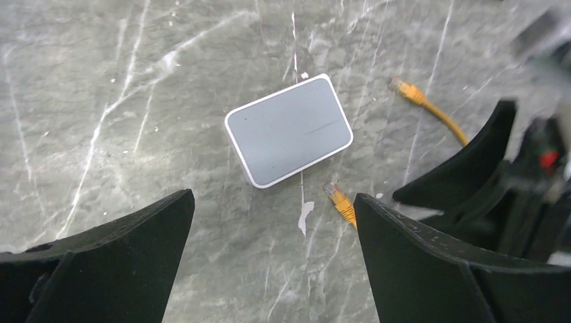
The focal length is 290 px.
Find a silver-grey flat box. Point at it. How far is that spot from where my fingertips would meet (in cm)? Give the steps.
Where the fingertips would meet: pixel (272, 197), depth ≈ 14.9 cm
Silver-grey flat box: pixel (288, 130), depth ≈ 24.8 cm
Forward = object depth − fingertip depth = 24.8 − 14.9 = 9.9 cm
Right of the fingertips ≈ 0.9 cm
Down from the fingertips ≈ -4.6 cm
Total distance = √(forward² + right² + down²) = √(9.9² + 0.9² + (-4.6)²) = 11.0 cm
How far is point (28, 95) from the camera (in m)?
0.212
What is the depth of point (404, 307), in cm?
9.0
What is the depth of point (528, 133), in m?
0.167
